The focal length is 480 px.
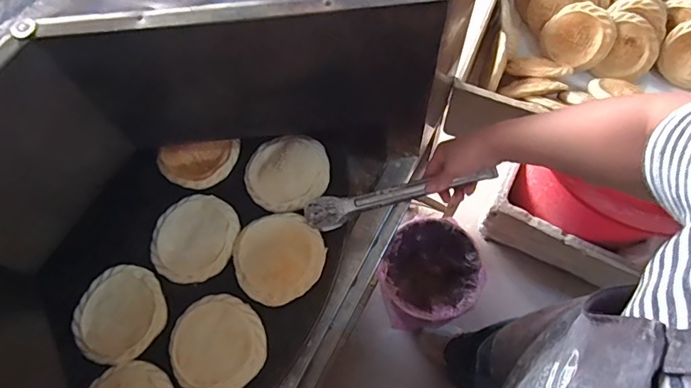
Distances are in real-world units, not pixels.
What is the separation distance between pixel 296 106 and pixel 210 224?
0.739 feet

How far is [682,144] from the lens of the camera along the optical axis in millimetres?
301

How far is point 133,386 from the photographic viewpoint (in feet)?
2.17

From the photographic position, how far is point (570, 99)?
2.855 ft

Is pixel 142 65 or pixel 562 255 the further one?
pixel 562 255

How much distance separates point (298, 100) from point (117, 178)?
31.0 cm

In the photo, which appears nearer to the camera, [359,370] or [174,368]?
[174,368]

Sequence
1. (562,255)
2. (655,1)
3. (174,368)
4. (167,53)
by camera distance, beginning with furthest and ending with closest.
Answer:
(562,255)
(655,1)
(174,368)
(167,53)

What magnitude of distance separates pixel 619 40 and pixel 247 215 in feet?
2.60

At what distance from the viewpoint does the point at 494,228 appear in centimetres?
128.8

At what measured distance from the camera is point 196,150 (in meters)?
0.79

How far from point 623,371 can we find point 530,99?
2.265ft

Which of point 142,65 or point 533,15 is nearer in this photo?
point 142,65

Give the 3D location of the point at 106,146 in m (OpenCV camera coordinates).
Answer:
(-0.354, -0.071, 0.731)

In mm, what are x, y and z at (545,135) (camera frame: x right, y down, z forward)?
(212, -62, 498)

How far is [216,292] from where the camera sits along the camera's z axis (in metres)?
0.72

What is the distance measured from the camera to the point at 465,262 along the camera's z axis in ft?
3.74

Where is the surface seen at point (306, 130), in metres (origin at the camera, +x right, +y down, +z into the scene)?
(-0.061, -0.100, 0.751)

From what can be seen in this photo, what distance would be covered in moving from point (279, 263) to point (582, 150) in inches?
17.02

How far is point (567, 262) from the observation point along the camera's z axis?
122.0 centimetres

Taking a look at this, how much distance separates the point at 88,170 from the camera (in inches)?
28.42

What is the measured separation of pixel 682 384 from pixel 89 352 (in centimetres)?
71.1

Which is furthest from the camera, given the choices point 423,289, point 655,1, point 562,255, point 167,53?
point 423,289
